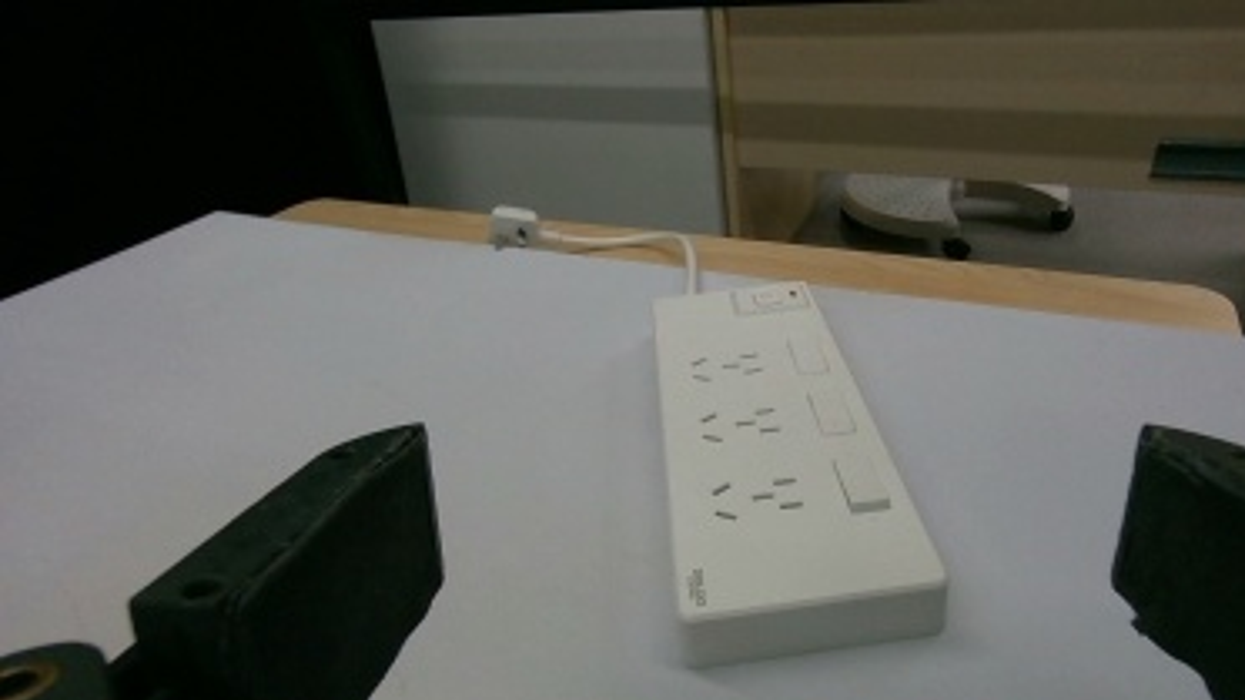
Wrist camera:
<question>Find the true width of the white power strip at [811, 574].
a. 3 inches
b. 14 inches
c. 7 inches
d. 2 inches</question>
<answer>a. 3 inches</answer>
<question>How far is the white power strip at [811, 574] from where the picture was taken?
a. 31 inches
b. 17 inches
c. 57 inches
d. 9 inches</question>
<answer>d. 9 inches</answer>
